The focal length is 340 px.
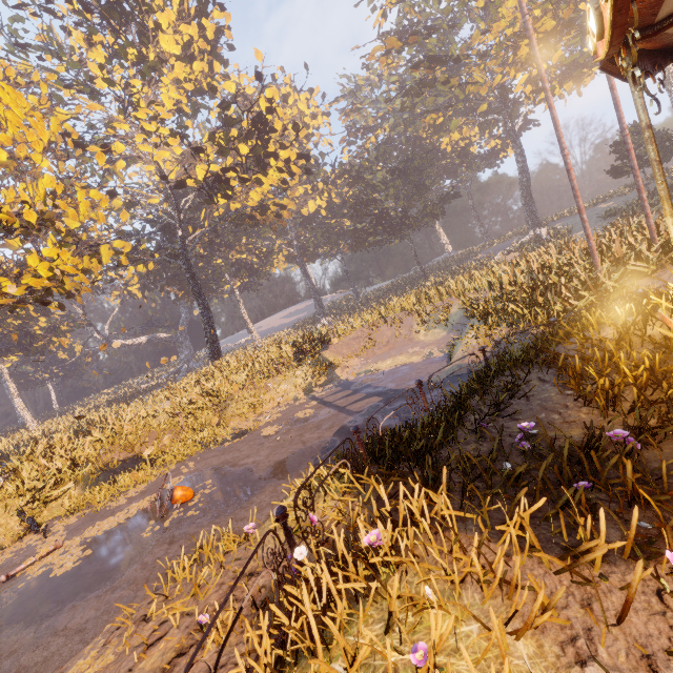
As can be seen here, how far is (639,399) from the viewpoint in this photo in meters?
4.27

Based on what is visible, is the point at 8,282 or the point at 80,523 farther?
the point at 8,282

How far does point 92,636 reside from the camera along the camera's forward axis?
16.0 feet

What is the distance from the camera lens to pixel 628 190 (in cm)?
3784

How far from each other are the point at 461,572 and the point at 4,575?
408 inches

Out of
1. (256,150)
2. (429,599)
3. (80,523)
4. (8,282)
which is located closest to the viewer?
(429,599)

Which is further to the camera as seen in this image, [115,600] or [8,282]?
[8,282]

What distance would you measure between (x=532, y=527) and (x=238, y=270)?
46.6m

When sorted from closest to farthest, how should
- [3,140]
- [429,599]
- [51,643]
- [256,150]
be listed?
[429,599] < [51,643] < [3,140] < [256,150]

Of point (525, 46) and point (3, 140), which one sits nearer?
point (3, 140)

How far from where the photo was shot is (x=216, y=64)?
21.6m

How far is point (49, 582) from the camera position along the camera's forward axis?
6.88m

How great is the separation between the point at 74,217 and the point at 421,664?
16.1m

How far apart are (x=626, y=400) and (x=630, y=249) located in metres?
10.1

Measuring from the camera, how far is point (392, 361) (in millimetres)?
15930

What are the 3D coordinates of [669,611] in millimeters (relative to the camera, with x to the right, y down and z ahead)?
(2077, 1716, 2100)

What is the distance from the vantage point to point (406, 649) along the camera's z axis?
2.26 meters

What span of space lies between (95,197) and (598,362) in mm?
15223

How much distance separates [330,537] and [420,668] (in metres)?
2.58

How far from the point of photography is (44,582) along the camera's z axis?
22.8 ft

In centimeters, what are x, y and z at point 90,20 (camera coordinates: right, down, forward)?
(-1597, -2056, 2189)

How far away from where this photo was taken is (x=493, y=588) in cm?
231

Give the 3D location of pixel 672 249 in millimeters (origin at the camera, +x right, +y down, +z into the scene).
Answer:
(10094, -2606, 10109)
